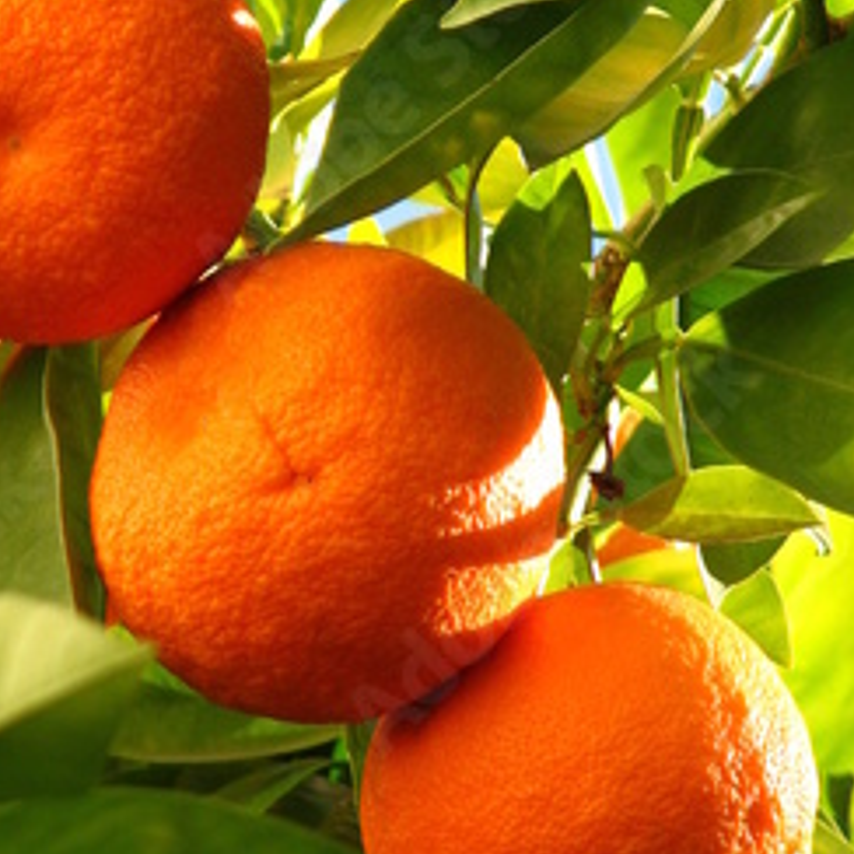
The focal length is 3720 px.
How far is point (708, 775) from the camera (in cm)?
55.7
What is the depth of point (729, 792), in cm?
55.9
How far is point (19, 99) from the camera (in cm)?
55.1
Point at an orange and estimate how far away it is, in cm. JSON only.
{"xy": [327, 481], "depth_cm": 54.0}
